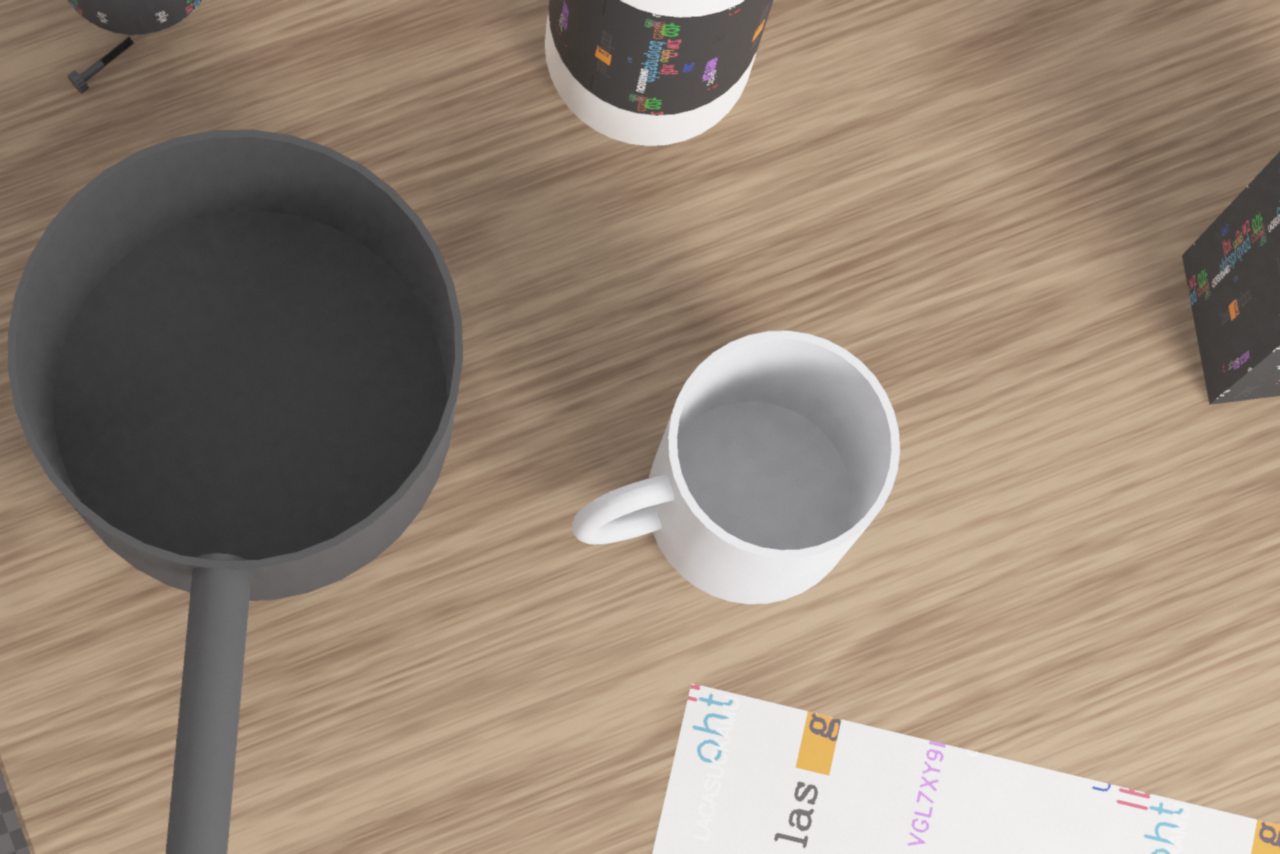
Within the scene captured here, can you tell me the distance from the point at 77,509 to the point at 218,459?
4.25 inches

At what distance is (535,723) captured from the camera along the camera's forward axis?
1163 millimetres

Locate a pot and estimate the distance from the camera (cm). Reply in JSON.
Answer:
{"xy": [236, 393], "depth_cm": 117.9}

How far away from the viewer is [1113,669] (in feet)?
3.89

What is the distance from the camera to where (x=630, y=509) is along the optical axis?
1090mm

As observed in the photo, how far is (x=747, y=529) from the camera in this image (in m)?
1.18

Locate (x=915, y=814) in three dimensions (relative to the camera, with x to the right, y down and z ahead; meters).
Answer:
(0.111, 0.155, 1.166)

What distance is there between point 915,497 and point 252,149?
305 millimetres

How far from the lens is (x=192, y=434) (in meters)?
1.17

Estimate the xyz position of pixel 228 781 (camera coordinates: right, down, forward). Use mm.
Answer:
(-148, 128, 1047)

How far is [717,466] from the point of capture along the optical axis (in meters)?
1.19

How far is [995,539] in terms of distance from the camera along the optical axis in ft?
3.91

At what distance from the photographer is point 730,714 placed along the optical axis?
1169 millimetres

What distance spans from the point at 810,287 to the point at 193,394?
0.846 feet

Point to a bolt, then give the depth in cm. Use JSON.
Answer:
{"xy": [97, 66], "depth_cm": 120.1}

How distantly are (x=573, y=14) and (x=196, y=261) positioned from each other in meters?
0.19
